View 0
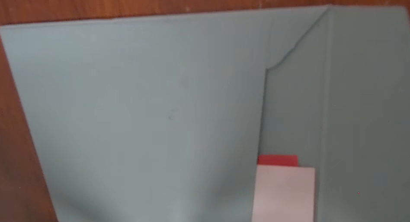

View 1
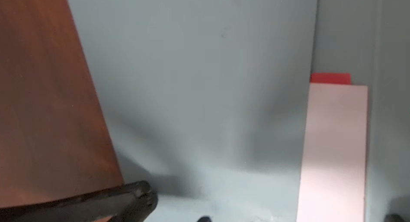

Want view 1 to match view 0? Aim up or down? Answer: up
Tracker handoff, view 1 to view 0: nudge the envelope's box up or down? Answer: down
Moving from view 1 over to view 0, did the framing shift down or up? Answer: up
